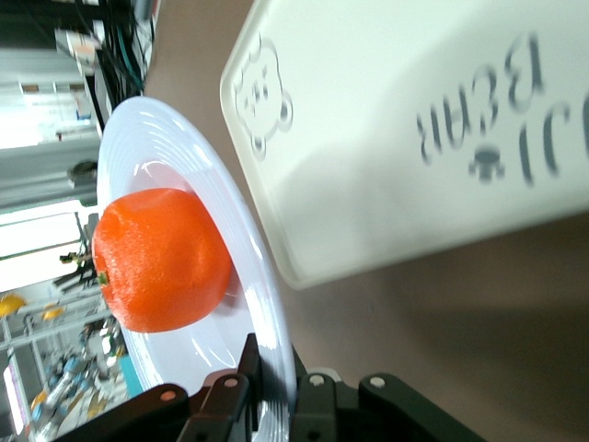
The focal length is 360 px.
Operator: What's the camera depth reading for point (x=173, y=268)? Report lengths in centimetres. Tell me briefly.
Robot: Close to 15.6 cm.
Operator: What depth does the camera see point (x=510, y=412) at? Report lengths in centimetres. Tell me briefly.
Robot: Depth: 22.8 cm.
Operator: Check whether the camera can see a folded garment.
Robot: No
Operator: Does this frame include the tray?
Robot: Yes
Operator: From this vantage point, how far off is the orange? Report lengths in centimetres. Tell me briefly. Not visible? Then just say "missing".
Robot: Close to 15.5 cm.
